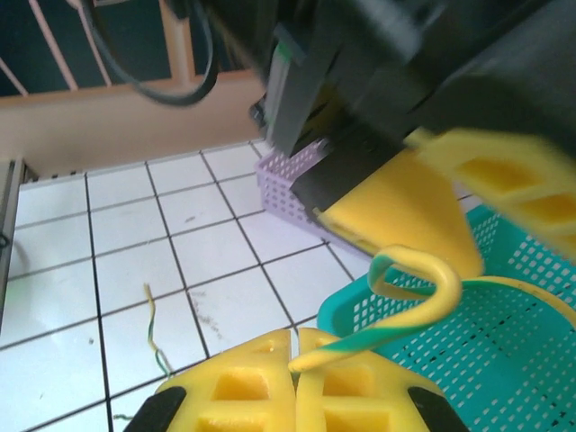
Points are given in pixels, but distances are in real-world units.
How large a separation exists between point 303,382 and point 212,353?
1.130 ft

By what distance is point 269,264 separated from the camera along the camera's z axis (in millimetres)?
477

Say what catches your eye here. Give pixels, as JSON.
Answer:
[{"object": "yellow-green cable", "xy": [450, 286]}]

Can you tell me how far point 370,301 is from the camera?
1.105 feet

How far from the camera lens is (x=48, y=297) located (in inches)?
16.59

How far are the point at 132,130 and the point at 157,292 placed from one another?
0.384 meters

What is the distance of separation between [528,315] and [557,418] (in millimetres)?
119

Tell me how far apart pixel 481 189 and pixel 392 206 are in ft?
0.249

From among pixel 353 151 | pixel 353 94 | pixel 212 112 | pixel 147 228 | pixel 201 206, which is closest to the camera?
pixel 353 94

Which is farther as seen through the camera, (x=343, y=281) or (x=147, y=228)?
(x=147, y=228)

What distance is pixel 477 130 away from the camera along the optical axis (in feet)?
0.162

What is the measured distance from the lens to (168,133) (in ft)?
2.335

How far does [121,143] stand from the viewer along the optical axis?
2.245ft

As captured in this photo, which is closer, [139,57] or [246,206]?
[246,206]

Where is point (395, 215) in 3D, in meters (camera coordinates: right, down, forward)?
(0.041, -0.002, 0.136)

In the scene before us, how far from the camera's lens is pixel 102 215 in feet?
1.748

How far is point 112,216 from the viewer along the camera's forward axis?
53.2 centimetres

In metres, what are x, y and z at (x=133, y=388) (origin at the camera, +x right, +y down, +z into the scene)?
(-0.153, 0.167, 0.349)
